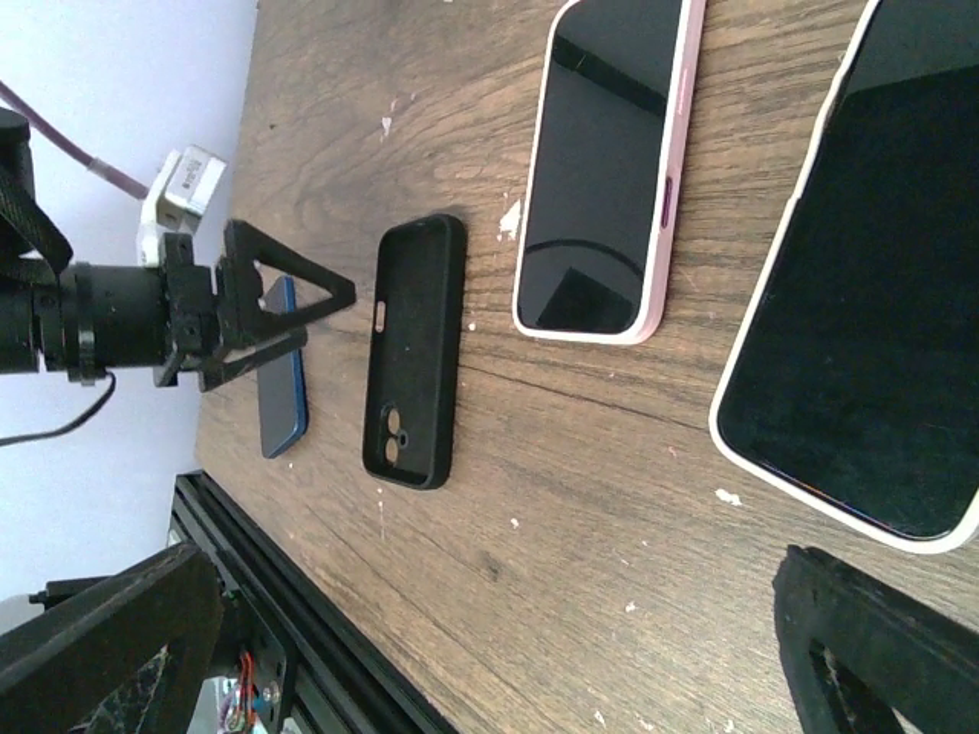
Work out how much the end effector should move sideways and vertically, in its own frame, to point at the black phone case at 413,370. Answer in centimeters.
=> Left by 4.7 centimeters, down by 7.8 centimeters.
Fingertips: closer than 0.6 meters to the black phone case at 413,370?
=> Yes.
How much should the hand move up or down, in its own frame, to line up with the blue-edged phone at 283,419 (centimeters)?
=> Down by 16.7 centimeters.
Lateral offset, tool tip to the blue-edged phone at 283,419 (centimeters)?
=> Left by 16.7 centimeters.
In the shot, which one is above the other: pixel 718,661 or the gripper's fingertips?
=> The gripper's fingertips.
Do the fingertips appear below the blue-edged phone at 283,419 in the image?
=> Yes.
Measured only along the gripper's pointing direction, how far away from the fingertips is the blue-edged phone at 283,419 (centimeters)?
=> Around 33.7 centimeters.
